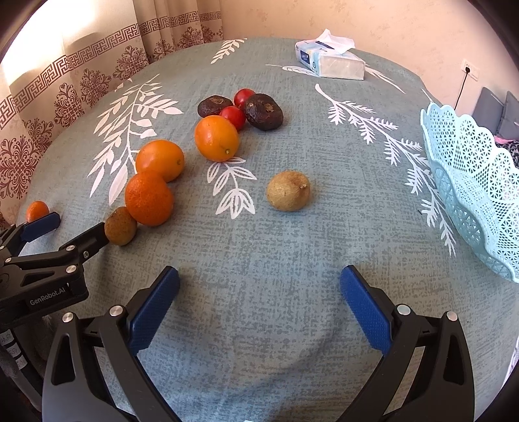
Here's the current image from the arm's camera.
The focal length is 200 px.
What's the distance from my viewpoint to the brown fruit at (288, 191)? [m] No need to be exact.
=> ~0.12 metres
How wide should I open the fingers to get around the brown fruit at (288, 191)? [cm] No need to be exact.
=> ~3 centimetres
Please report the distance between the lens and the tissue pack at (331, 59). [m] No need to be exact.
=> ~0.23 metres
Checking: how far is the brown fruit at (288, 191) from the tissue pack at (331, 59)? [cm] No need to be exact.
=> ~28 centimetres
